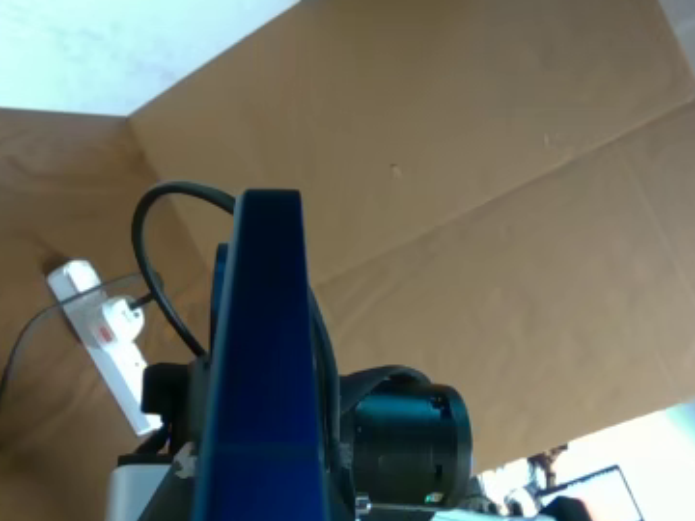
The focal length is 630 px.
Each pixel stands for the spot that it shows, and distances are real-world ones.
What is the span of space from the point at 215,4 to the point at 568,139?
1.747 ft

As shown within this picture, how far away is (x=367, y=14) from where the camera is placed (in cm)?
95.6

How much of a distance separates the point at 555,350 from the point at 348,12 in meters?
0.605

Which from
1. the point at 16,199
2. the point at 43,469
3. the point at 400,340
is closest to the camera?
the point at 43,469

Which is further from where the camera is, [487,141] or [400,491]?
[487,141]

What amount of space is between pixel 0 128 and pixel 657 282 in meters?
0.919

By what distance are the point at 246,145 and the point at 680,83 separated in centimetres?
62.2

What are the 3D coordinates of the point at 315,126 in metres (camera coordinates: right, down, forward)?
(-0.054, -0.213, 1.001)

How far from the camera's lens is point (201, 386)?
26.9 centimetres

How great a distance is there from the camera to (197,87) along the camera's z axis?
101.3 centimetres

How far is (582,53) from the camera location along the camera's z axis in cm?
92.6

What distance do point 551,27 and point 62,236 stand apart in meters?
0.719

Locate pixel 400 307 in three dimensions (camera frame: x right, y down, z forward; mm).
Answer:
(82, 77, 1046)

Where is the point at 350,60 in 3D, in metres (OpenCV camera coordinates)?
(0.001, -0.306, 0.973)

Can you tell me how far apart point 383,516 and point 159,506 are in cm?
21.6

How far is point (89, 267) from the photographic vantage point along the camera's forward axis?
679 mm

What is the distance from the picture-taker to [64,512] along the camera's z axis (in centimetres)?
51.9

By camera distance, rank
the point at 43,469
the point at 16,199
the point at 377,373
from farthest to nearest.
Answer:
1. the point at 16,199
2. the point at 43,469
3. the point at 377,373

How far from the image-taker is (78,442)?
575 mm

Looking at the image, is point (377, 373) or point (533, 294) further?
point (533, 294)

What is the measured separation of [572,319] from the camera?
1.009 meters

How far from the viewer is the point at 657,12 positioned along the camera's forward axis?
35.45 inches
